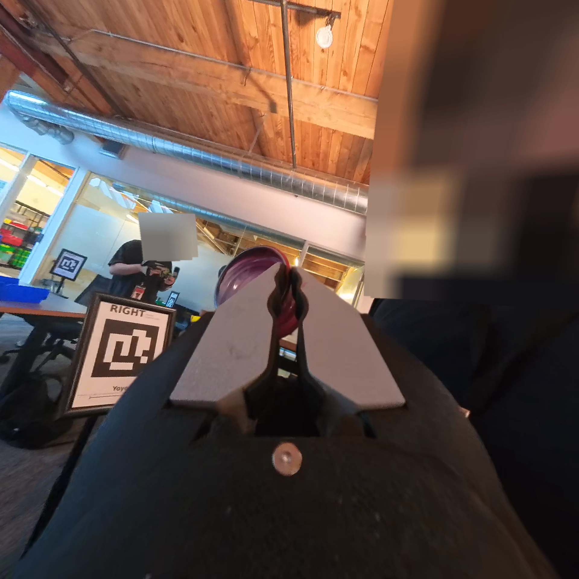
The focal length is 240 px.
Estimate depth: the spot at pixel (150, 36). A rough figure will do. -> 99 in
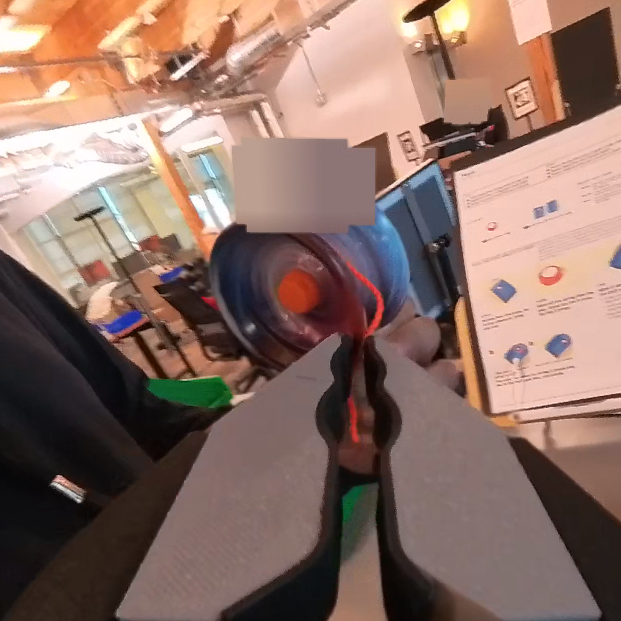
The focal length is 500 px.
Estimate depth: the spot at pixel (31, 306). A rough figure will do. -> 16 in
